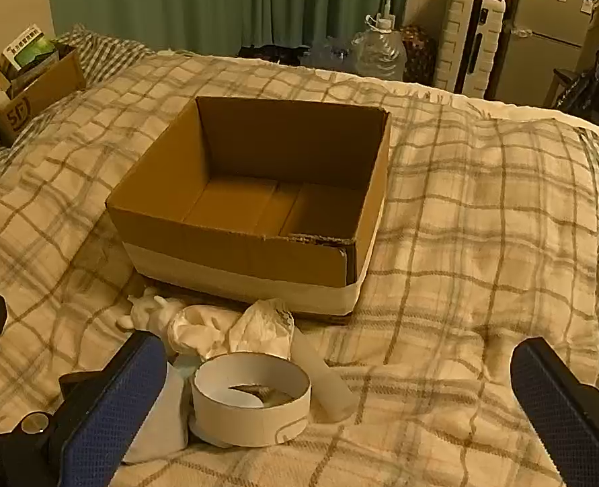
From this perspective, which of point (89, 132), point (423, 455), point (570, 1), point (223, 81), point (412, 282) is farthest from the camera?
point (570, 1)

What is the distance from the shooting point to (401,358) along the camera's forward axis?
342 millimetres

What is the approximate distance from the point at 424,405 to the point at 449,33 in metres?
1.834

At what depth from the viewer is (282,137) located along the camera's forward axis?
1.511 ft

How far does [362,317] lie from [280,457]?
16.5cm

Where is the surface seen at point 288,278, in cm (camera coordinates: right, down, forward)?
(-0.9, 2.8, 33.1)

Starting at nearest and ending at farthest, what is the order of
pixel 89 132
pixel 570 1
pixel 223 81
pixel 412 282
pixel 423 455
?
1. pixel 423 455
2. pixel 412 282
3. pixel 89 132
4. pixel 223 81
5. pixel 570 1

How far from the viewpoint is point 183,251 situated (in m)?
0.340

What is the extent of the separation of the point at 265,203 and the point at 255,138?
0.251 feet

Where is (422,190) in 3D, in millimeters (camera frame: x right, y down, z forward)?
(142, -61, 463)

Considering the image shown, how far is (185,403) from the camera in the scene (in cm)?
27.2

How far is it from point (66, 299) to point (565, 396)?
17.46 inches

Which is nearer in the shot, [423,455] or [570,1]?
[423,455]

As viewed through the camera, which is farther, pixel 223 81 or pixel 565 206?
pixel 223 81

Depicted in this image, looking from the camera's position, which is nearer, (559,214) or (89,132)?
(559,214)

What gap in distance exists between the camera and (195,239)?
326 millimetres

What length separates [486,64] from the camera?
1.648 m

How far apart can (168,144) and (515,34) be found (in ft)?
6.282

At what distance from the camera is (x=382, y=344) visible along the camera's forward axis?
0.355 meters

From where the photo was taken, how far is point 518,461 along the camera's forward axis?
9.86 inches

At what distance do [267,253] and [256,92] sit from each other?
37.8 cm

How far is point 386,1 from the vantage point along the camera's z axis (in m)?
2.020

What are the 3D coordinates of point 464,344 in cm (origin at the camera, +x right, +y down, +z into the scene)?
(14.5, 9.2, 34.3)
